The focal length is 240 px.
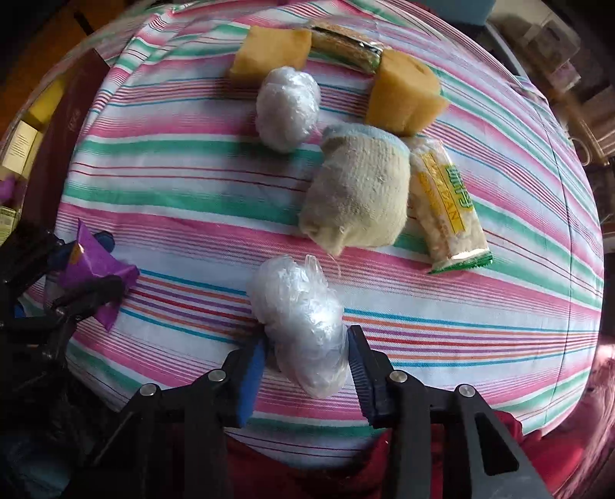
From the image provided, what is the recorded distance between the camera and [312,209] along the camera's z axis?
0.382 ft

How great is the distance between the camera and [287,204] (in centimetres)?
14.5

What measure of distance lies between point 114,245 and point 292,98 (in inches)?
6.27

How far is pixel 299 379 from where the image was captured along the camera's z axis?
0.341ft

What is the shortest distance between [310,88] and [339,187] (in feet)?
0.26

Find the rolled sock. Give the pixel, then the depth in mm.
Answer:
(361, 192), 105 mm

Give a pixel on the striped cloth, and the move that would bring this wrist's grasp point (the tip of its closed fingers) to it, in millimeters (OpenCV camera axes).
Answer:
(500, 192), offset (185, -109, 31)

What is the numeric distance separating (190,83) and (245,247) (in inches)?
6.85

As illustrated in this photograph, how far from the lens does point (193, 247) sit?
0.14 metres

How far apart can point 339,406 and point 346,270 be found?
8.8 cm

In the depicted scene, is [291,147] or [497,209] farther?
[497,209]

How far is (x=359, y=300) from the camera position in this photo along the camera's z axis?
14.1cm

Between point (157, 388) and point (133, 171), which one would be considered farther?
point (133, 171)

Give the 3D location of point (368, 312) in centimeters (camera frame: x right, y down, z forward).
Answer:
(3.8, 2.7, 14.0)

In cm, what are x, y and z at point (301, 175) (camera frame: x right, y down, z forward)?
(-0.3, -6.1, 14.7)

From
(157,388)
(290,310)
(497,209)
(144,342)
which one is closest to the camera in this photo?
(157,388)

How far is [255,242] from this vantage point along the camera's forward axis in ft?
0.46

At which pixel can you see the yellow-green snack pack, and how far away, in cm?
[446,207], 13.0 cm

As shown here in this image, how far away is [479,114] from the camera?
169mm

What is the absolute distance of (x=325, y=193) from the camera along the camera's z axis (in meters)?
0.11
